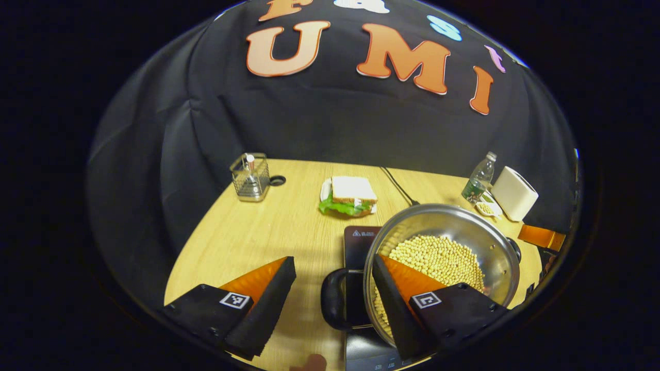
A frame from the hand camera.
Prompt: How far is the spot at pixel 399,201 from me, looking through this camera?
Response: 485 mm

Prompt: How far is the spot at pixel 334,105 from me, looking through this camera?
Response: 512 mm

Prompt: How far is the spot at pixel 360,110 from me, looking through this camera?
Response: 520 mm

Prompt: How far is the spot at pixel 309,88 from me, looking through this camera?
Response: 465 mm

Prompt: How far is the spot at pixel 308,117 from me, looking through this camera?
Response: 543 mm

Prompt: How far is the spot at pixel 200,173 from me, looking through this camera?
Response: 657 mm

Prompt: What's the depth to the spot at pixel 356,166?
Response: 665 mm

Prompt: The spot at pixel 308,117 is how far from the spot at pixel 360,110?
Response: 189 mm

